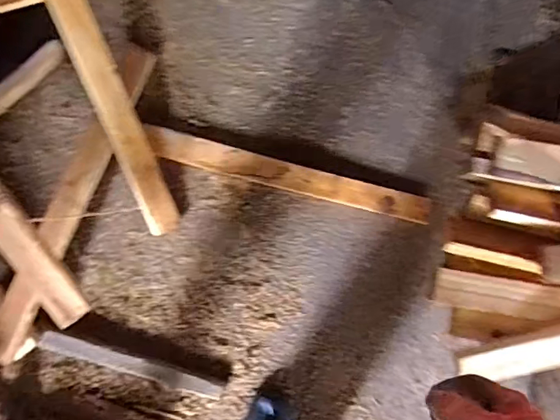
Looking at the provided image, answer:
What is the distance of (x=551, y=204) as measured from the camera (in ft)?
1.865

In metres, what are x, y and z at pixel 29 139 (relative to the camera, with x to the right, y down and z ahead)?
(-0.371, -0.104, 0.728)

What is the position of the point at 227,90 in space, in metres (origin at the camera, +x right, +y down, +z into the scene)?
(-0.083, -0.190, 0.781)

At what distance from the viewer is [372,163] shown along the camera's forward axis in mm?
828

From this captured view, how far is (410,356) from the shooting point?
32.92 inches

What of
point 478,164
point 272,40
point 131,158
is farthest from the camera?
point 272,40

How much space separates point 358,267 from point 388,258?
0.164ft

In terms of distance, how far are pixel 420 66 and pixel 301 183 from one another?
0.938ft

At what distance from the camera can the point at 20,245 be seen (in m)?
0.594

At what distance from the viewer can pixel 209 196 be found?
0.788m

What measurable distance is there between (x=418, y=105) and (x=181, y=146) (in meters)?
0.400

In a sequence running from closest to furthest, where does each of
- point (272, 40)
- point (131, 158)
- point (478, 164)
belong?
point (478, 164), point (131, 158), point (272, 40)

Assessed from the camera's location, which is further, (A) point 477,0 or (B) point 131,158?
(A) point 477,0

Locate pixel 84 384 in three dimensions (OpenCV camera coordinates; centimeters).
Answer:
(-30.0, 26.9, 75.4)

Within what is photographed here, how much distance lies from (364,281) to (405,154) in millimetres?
226

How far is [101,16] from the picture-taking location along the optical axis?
72.5 cm

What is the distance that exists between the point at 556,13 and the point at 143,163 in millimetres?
761

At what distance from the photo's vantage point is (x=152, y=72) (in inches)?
29.77

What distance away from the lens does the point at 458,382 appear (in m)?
0.430

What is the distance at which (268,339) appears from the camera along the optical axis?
2.615ft

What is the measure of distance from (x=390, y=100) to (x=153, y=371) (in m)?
0.584

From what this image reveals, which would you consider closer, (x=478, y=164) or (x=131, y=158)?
(x=478, y=164)

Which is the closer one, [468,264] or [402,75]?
[468,264]
